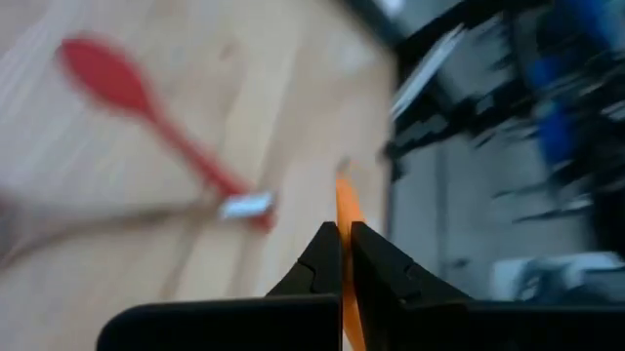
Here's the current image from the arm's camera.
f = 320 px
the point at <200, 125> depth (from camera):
261 millimeters
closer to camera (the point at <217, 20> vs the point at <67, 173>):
the point at <67, 173>
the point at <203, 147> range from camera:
257 millimeters
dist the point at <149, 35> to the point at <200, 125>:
81 millimeters
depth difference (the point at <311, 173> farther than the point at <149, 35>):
81 millimeters
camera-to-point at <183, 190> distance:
238 millimeters
